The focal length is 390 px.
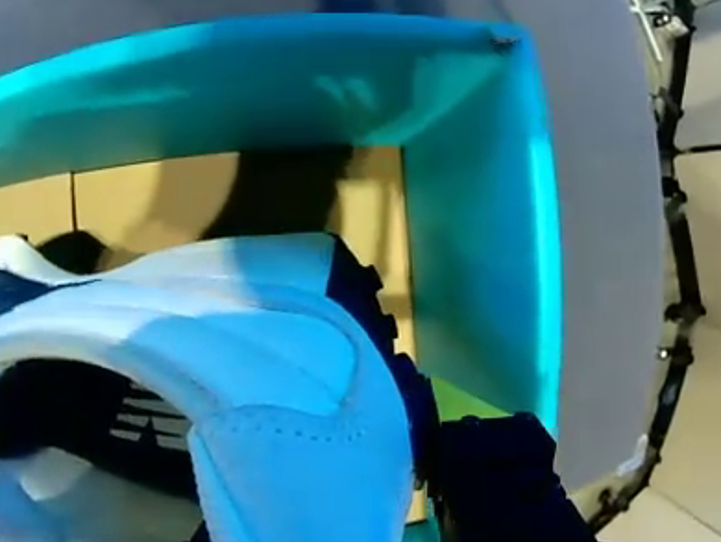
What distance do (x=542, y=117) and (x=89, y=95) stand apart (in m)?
0.136

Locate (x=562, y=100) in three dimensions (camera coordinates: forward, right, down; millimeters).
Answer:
(237, 146, -122)

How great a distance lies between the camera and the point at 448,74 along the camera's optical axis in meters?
0.110

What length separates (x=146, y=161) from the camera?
0.667 ft

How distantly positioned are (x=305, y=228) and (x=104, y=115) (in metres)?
0.130

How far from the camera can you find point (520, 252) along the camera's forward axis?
0.107 m

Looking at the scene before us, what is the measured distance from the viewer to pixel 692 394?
1124mm

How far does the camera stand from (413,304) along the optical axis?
236mm

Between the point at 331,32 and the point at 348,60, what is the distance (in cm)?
1.6

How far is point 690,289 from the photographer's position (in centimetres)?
117.8

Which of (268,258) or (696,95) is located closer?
(268,258)

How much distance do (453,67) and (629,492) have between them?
2070 mm

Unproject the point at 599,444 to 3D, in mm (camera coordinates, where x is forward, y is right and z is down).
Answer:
(291, 217, 171)

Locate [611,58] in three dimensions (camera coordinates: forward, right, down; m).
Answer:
(0.238, 0.205, -0.171)

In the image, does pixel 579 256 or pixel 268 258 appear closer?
pixel 268 258

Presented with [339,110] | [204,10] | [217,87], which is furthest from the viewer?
[204,10]

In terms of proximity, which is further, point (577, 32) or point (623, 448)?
point (623, 448)

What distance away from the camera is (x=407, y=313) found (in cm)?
23.9

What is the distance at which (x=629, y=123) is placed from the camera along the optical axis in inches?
9.76

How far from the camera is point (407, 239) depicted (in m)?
0.232

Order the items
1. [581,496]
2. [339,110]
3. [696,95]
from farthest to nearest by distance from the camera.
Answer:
[581,496] > [696,95] > [339,110]

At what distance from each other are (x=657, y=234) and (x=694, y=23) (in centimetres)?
162.2

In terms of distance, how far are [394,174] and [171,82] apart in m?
0.150
